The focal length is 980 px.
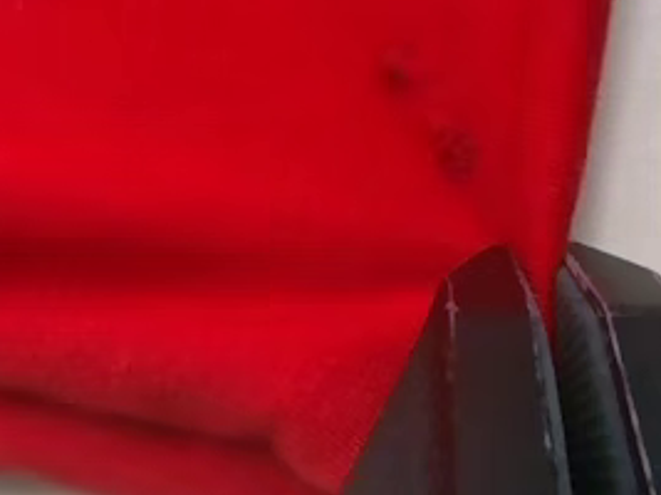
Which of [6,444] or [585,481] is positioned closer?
[585,481]

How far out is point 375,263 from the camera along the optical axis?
4.04 inches

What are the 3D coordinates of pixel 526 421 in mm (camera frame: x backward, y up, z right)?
(-65, -12, 13)

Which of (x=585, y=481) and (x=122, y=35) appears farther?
(x=122, y=35)

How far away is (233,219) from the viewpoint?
0.346ft

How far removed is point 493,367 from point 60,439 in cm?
5.0

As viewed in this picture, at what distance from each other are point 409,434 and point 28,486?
0.06m

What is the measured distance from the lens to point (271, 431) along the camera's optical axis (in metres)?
0.10

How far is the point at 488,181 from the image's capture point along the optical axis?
0.10 meters

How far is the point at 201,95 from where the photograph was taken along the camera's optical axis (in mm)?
116

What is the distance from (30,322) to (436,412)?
0.168 ft

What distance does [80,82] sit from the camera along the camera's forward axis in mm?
118

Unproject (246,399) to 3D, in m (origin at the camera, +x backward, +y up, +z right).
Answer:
(-0.096, -0.014, -0.008)

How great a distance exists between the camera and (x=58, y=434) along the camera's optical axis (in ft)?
0.33

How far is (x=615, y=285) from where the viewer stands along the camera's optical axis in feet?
0.26

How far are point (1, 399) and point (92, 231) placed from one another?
0.062ft

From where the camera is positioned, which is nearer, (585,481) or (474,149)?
(585,481)

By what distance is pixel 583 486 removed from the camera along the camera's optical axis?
0.07 metres

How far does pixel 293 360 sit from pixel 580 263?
30 millimetres

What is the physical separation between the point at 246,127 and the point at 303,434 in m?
0.04

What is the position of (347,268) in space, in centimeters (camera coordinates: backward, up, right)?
(-10.3, -0.2, 0.2)
